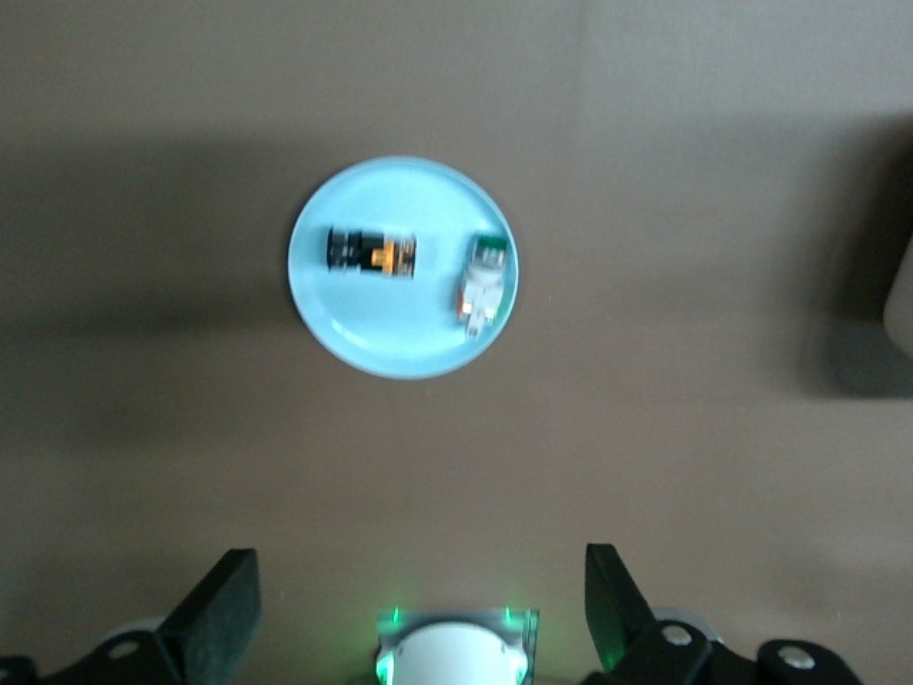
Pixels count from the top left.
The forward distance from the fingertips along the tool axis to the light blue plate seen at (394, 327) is 32.1 centimeters.
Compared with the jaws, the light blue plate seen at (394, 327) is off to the left.
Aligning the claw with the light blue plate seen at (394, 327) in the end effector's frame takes 4.8 centimeters to the left and 5.3 centimeters up.
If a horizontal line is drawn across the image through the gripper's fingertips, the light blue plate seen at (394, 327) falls above it.
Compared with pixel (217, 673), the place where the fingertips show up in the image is higher.
